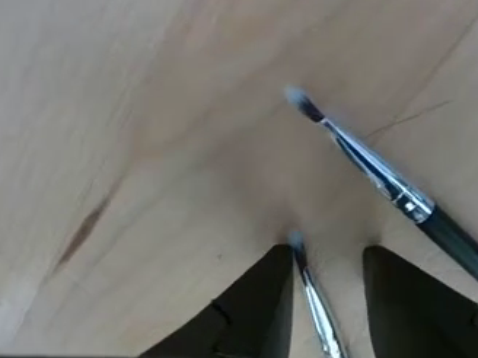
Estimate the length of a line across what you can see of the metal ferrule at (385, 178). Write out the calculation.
True size ≈ 3.0 cm
Opposite edges: (321, 121), (427, 216)
Size in pixels = √((427 − 321)² + (216 − 121)²) = 142 px
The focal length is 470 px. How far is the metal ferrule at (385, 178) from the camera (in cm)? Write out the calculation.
Distance from the camera = focal length × true size / size in pixels = 470 × 3.0 / 142 = 9.9 cm
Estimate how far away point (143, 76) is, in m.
0.089
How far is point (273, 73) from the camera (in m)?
0.088
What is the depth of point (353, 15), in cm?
8.3
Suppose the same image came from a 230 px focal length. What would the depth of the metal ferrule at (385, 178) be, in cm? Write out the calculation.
Distance from the camera = focal length × true size / size in pixels = 230 × 3.0 / 142 = 4.9 cm
